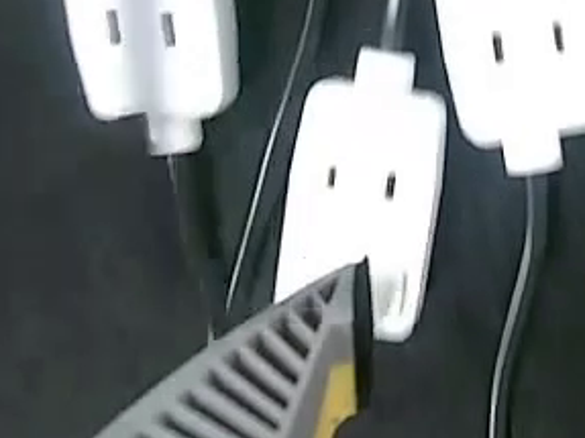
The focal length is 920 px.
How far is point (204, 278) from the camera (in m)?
0.200
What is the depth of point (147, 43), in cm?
17.5
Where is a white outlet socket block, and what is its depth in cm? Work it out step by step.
Location: (369, 141)
Edges: (290, 181), (437, 202)
Size in pixels = sqrt((437 - 290)^2 + (202 - 181)^2) = 148 px
Physical size: about 2.9 cm
Depth = focal length * physical size / size in pixels = 920 * 2.9 / 148 = 18.0 cm
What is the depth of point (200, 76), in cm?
18.2
